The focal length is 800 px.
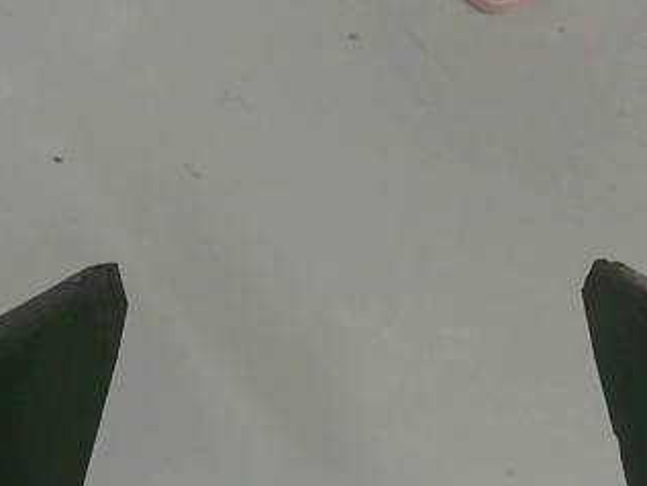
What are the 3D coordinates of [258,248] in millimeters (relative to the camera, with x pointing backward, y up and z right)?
(-368, -2, -30)

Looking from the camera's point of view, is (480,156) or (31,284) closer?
(31,284)

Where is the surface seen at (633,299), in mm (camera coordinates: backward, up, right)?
(-123, -9, 48)

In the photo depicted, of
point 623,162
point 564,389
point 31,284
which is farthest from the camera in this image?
point 623,162

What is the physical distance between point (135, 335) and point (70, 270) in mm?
40

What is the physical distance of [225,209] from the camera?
0.369 meters

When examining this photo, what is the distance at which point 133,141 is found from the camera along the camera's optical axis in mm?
369

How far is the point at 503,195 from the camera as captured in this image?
391mm

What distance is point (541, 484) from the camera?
0.366 m

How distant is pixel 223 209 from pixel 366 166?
0.071 metres

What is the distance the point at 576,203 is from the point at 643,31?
11.1 cm

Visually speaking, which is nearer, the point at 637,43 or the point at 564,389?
the point at 564,389

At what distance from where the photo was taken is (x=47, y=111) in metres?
0.366

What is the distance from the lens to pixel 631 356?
0.124m

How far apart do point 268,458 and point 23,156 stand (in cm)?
17.1

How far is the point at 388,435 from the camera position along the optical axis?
1.183ft

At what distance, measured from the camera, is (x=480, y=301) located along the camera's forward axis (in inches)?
14.89

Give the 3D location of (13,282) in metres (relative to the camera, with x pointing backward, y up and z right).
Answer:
(-0.350, -0.016, -0.132)

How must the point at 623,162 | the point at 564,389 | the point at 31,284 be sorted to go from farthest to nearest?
the point at 623,162 > the point at 564,389 > the point at 31,284

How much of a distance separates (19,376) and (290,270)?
0.848 feet

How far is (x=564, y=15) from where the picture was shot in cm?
41.6

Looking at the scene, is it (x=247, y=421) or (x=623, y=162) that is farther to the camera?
(x=623, y=162)

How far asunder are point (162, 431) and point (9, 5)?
0.209 meters
